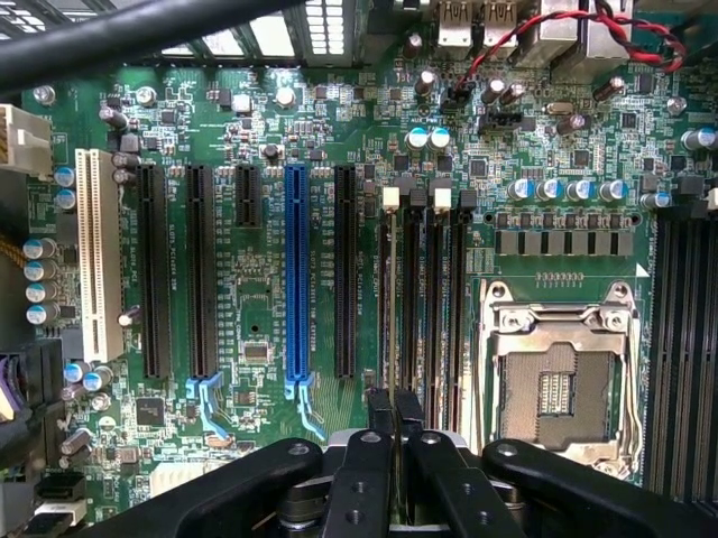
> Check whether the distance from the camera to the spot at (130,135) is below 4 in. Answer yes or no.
no
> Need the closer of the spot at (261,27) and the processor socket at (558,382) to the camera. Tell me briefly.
The spot at (261,27).
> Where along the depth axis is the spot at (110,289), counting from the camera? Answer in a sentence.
It's 7.1 in away.
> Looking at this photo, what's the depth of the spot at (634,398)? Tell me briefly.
7.9 in or so.
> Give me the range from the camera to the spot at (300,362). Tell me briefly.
Depth: 7.4 in.
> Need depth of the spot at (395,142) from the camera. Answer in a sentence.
The camera is 7.5 in from the spot at (395,142).
